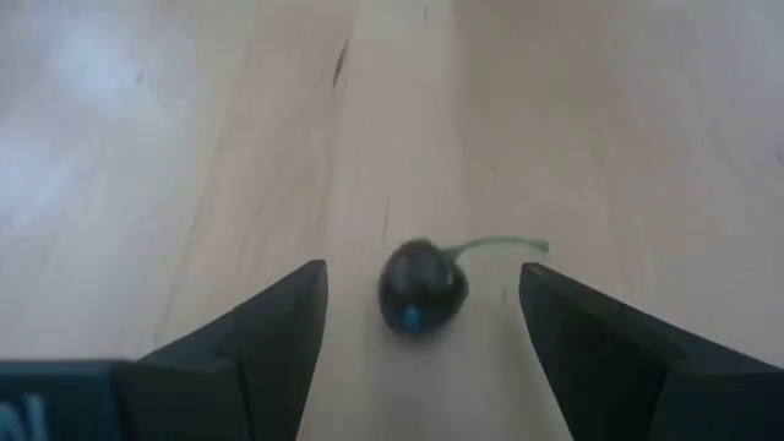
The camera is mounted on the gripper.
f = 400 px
How far is the dark cherry from where the fingertips are in mm? Just the number.

3

